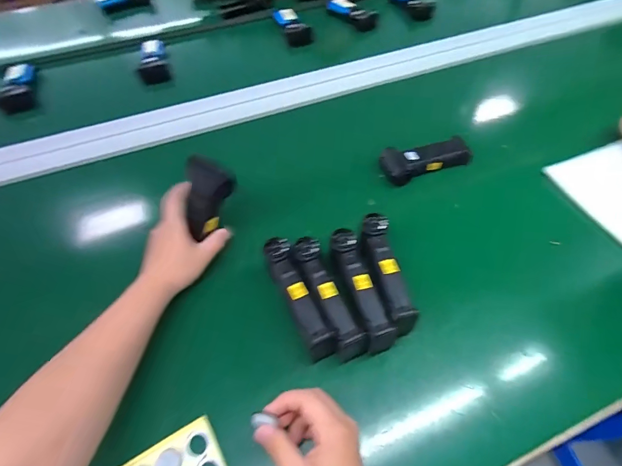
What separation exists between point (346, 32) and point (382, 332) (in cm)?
92.0

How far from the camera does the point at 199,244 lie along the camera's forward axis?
1.642 ft

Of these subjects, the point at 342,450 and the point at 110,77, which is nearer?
the point at 342,450

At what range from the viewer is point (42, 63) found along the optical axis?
86.0cm

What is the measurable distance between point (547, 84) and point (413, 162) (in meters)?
1.659

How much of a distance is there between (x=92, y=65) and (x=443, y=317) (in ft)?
3.449

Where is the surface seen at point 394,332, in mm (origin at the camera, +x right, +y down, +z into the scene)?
(98, 116, 401)

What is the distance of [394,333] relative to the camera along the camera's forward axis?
0.401m

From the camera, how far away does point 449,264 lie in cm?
58.3

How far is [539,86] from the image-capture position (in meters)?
1.769

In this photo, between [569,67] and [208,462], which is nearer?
[208,462]

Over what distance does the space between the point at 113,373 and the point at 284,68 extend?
92.5 centimetres

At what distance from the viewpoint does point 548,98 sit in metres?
1.758

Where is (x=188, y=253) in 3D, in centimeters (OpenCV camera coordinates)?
(-16.2, 2.8, 48.7)

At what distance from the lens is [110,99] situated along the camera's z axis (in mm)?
1029

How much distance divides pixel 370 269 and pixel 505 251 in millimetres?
265

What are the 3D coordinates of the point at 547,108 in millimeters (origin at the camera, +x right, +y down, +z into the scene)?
(1238, -644, 1795)

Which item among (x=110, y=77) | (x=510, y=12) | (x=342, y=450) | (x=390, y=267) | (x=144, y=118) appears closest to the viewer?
(x=342, y=450)

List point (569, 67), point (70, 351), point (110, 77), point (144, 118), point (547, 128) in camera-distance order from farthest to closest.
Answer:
point (547, 128) → point (569, 67) → point (110, 77) → point (144, 118) → point (70, 351)

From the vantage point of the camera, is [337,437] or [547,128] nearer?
[337,437]

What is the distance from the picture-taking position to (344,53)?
1043 millimetres

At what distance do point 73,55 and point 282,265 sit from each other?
868 millimetres

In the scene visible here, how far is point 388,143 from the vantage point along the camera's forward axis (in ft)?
3.919
